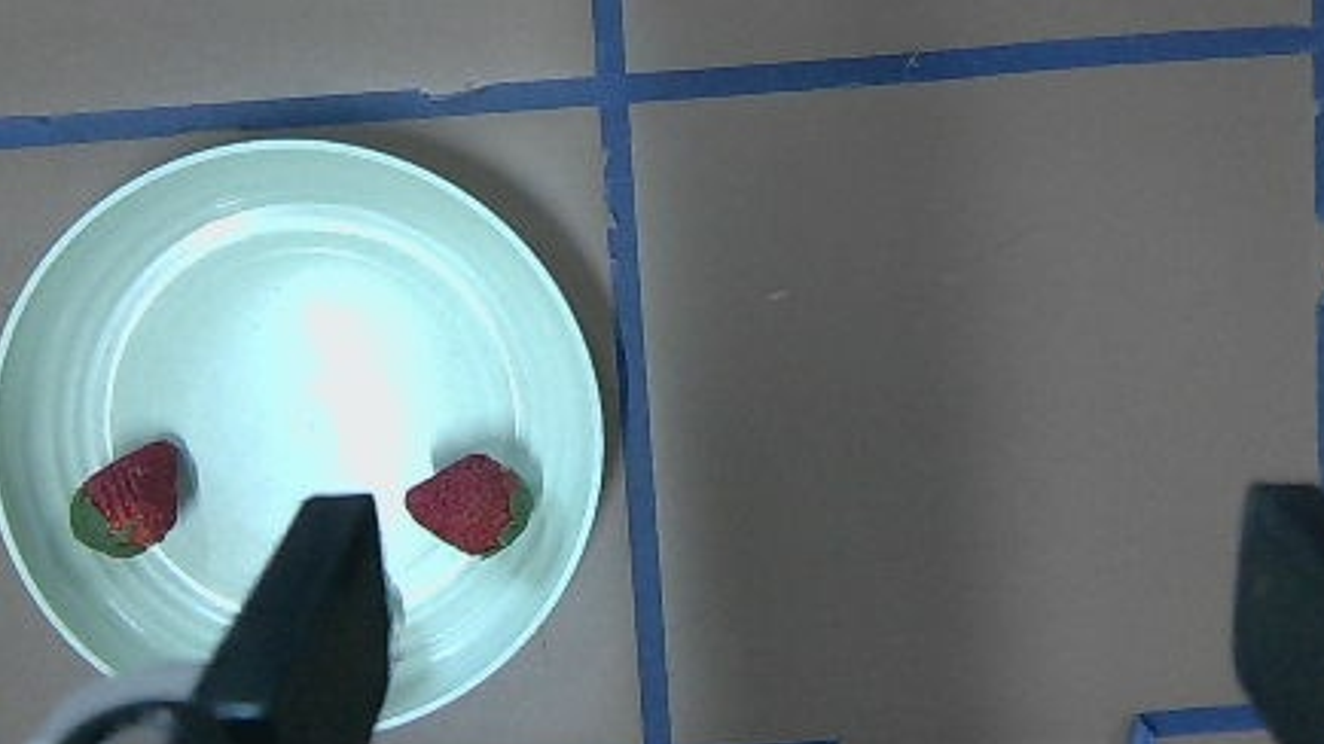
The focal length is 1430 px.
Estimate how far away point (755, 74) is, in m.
0.473
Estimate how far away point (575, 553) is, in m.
0.463
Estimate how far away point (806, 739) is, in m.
0.497
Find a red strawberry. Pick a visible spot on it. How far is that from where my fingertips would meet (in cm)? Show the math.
Where the fingertips would meet: at (808, 530), depth ≈ 15.9 cm
Red strawberry: at (474, 501), depth ≈ 45.8 cm
Ahead = object depth - fingertip depth = 45.8 - 15.9 = 29.9 cm
Right of the fingertips ≈ -8.6 cm
Down from the fingertips ≈ 6.3 cm
Total distance = sqrt(ahead^2 + right^2 + down^2) = sqrt(29.9^2 + (-8.6)^2 + 6.3^2) = 31.7 cm
